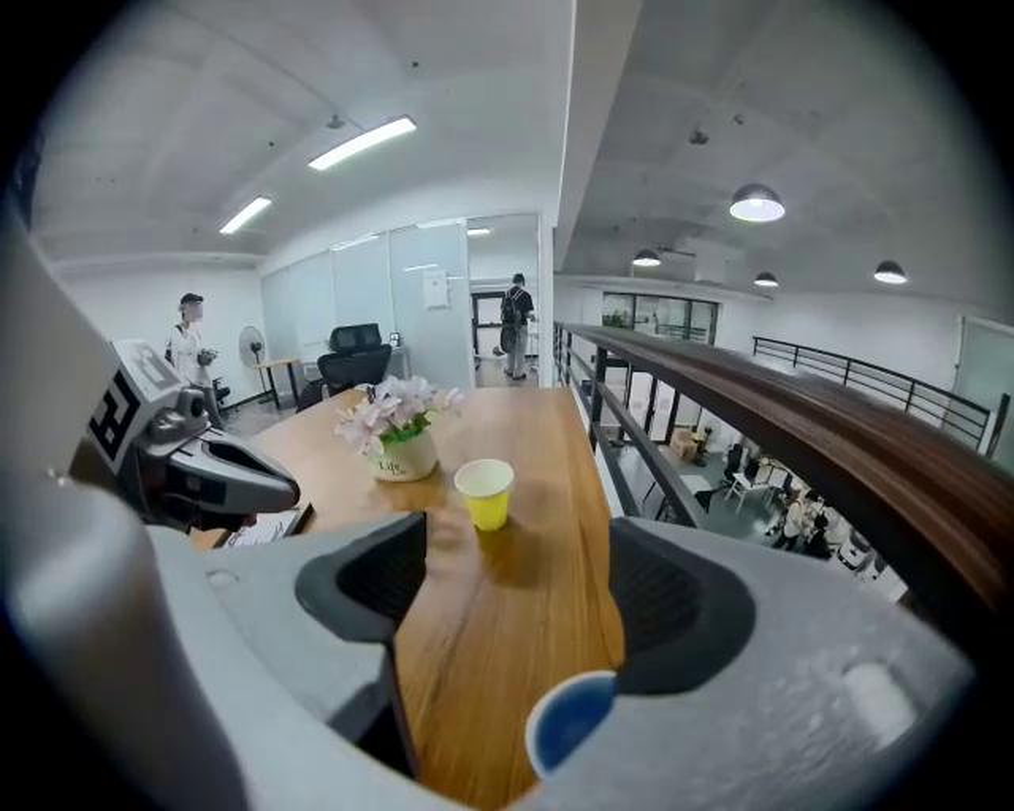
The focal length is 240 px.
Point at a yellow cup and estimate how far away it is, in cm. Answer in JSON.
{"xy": [484, 482], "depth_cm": 30.5}
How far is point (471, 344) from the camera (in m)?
3.126
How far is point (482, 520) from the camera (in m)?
0.294
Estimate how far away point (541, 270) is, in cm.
265.9
